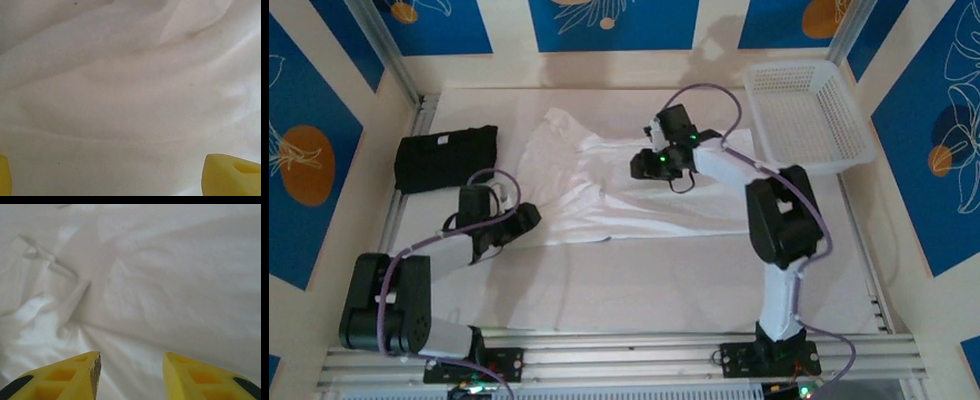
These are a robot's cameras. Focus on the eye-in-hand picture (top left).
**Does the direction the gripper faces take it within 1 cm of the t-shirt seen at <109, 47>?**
Nope.

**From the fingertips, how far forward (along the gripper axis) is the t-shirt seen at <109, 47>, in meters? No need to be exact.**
0.04 m.

